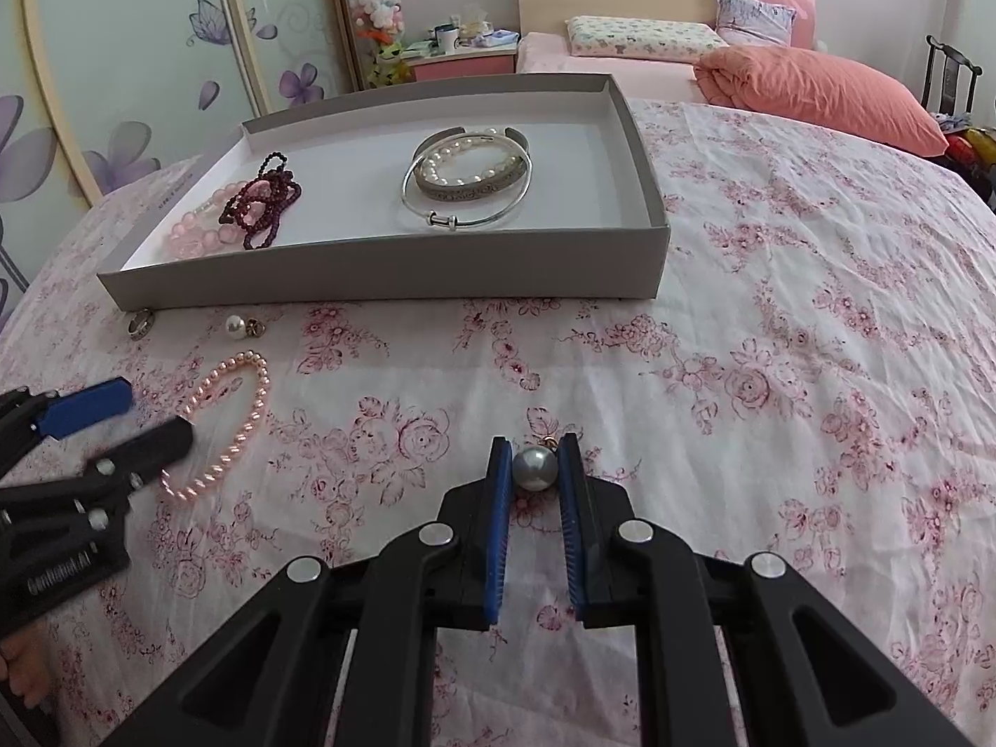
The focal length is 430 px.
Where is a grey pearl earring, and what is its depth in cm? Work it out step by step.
Position in the image: (534, 467)
Opposite edges: (533, 444), (536, 491)
Size in pixels = sqrt((536 - 533)^2 + (491 - 444)^2) = 47 px
Actual size ≈ 1.4 cm
Depth = focal length * actual size / size in pixels = 430 * 1.4 / 47 = 12.8 cm
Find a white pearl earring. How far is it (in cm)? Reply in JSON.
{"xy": [238, 325], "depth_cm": 16.4}
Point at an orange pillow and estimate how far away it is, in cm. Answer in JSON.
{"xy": [817, 90], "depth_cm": 77.5}
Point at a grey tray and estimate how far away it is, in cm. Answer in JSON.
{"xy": [396, 280], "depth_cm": 16.6}
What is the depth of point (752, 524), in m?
0.11
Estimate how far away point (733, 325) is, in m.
0.16
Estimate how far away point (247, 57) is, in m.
1.01
